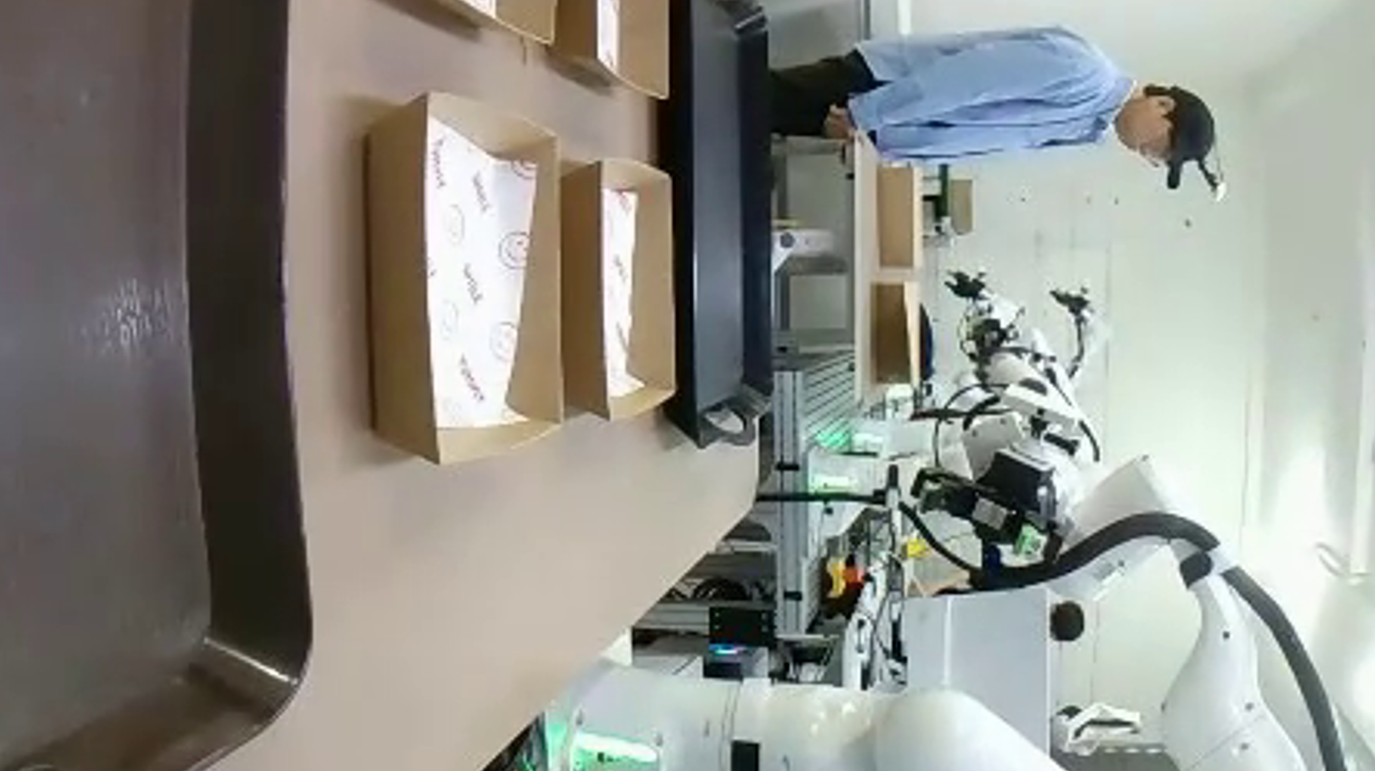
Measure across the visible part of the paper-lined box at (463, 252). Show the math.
Actual size ~ 15.6 cm
Edges: (461, 100), (467, 459)
Size in pixels = sqrt((467 - 461)**2 + (459 - 100)**2) = 359 px
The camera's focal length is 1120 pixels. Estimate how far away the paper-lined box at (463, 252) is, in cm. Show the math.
Depth = focal length * actual size / size in pixels = 1120 * 15.6 / 359 = 48.7 cm
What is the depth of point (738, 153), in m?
0.940
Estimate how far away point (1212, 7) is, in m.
4.036
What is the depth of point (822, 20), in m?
3.842
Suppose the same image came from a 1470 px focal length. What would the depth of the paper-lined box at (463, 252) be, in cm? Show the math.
Depth = focal length * actual size / size in pixels = 1470 * 15.6 / 359 = 63.9 cm
